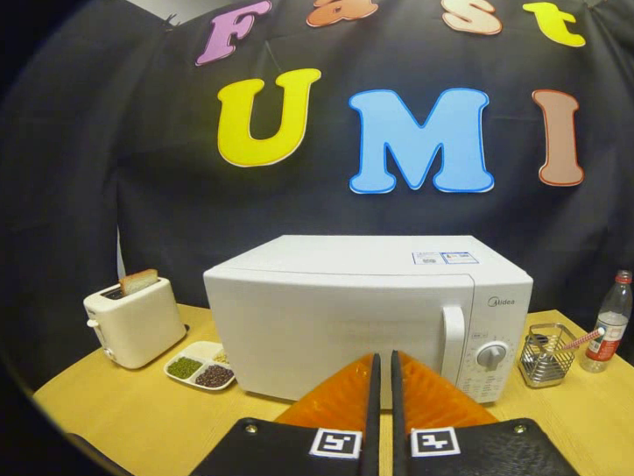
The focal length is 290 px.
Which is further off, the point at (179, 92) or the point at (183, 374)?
The point at (179, 92).
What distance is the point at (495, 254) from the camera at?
~35.2 centimetres.
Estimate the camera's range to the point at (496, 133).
~55.0 centimetres.
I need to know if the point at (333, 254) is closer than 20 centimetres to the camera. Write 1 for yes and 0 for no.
0
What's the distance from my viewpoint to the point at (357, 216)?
~70.2 centimetres.
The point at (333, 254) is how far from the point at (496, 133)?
~52.5 centimetres.
